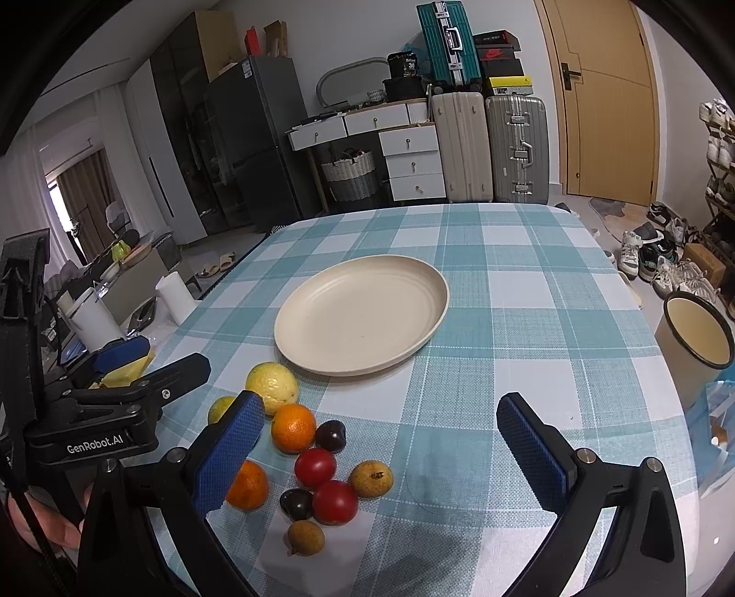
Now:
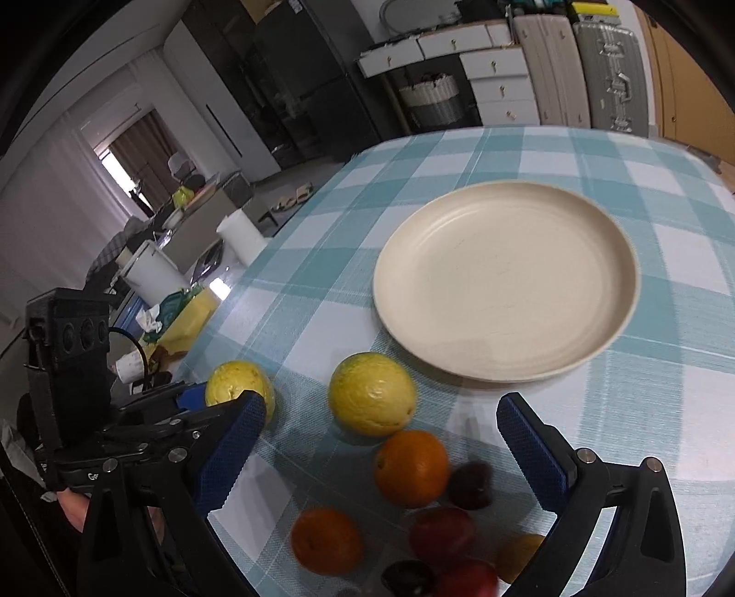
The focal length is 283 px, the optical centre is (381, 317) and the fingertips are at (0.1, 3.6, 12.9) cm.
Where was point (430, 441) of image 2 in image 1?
[303, 408]
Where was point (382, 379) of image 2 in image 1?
[276, 372]
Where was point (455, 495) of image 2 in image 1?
[321, 441]
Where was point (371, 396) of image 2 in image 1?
[269, 382]
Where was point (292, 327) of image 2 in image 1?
[220, 361]
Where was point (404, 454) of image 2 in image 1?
[287, 417]
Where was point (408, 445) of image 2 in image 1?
[290, 411]
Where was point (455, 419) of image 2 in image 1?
[325, 401]
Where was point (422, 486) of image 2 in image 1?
[299, 436]
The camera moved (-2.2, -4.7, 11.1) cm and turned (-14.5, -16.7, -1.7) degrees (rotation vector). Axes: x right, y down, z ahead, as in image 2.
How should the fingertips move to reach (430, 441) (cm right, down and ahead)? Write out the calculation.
Match in image 1: (303, 408)
Lens distortion: small
Corrected for the turn = (303, 408) rotated by (14.5, 16.7, 1.7) degrees = (388, 330)
Parallax in y = 330 - 441 = -111 px
Pixels from centre = 330 - 317 = 13 px
Depth = (focal length · move down - pixels from centre · move ahead) / parallax = (283 · (-4.7) - 13 · 11.1) / (-111) = (-1330.1 - 144.3) / (-111) = -1474.4 / (-111) = 13.3 cm
Right of the camera ≈ 2.5 cm
Down from the camera ≈ 6.3 cm
From the fingertips = (right, down, depth) - fingertips = (2.5, 6.3, 13.3) - (0.1, 3.6, 12.9) = (2.4, 2.7, 0.4) cm
Would the fingertips close on that exact spot? no
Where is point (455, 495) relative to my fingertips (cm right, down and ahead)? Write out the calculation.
Match in image 1: (321, 441)
Lens distortion: too large to triangulate
Estimated depth ≈ 11.5 cm
Right of the camera ≈ 3.6 cm
Down from the camera ≈ 8.7 cm
From the fingertips = (right, down, depth) - fingertips = (3.6, 8.7, 11.5) - (0.1, 3.6, 12.9) = (3.5, 5.1, -1.4) cm
Would the fingertips close on that exact spot? no
